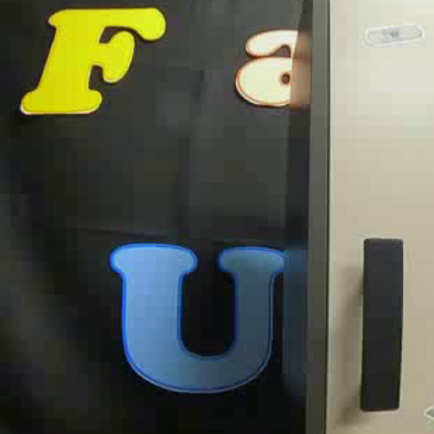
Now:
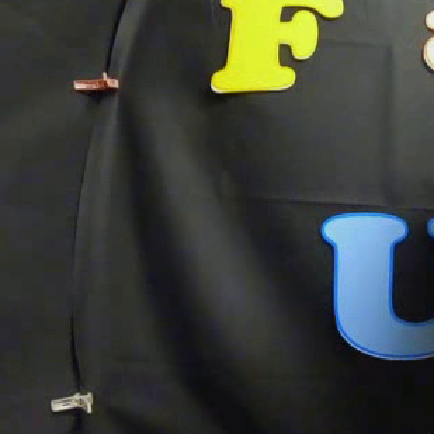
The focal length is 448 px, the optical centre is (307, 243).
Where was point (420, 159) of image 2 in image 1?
[216, 189]
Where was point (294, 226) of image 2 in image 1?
[85, 254]
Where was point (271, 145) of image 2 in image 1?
[70, 169]
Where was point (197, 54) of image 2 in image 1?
[17, 73]
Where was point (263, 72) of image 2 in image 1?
[71, 94]
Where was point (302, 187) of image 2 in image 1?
[95, 214]
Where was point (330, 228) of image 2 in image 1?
[119, 257]
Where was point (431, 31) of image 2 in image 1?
[250, 56]
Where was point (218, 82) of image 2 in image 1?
[27, 103]
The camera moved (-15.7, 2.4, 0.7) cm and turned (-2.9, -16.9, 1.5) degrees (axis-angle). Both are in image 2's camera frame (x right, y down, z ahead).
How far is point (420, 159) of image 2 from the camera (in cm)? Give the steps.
In image 1: (216, 189)
Lens distortion: too large to triangulate
Depth by eye ≈ 84.5 cm
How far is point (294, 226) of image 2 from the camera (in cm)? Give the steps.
In image 1: (85, 254)
Lens distortion: too large to triangulate
Depth by eye ≈ 84.9 cm
